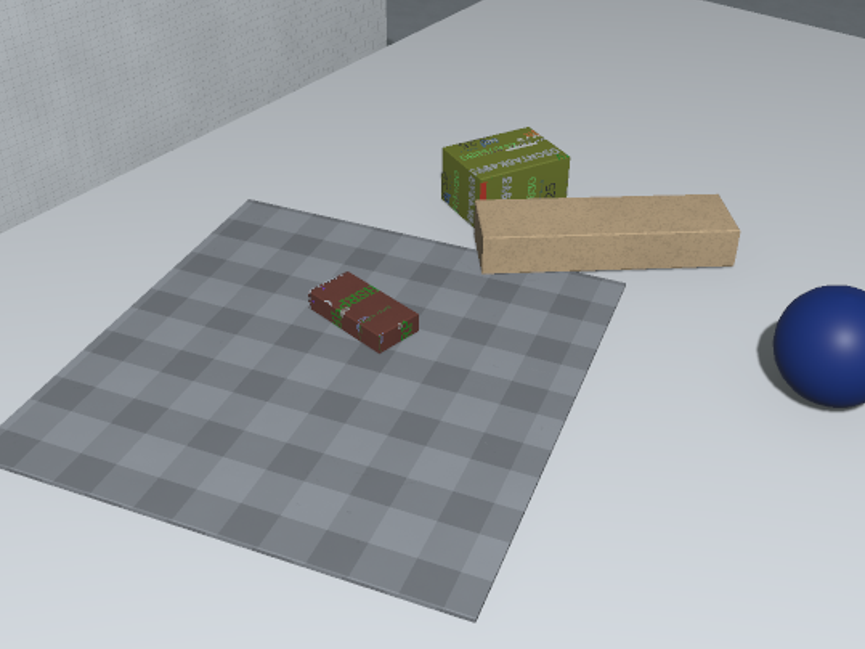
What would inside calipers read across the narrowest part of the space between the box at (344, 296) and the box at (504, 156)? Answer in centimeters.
11.0
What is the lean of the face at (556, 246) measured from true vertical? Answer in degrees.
0
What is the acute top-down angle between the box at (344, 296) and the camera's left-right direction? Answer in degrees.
45
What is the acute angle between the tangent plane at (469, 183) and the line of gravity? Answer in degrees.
1
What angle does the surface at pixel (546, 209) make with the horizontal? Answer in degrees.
0
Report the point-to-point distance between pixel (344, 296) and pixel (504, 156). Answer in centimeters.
16.9
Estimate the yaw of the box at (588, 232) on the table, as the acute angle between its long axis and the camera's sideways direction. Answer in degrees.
4
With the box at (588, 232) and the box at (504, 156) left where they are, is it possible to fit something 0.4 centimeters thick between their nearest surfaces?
Yes
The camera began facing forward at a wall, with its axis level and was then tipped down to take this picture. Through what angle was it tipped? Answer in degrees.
36
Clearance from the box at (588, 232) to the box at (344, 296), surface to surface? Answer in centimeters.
7.2
